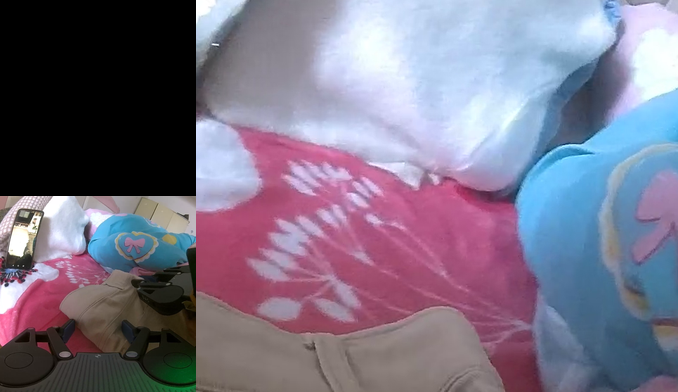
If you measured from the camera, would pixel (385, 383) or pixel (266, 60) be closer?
pixel (385, 383)
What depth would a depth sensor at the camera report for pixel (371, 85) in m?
0.379
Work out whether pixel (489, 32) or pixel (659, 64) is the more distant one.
pixel (659, 64)
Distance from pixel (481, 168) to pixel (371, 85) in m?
0.111
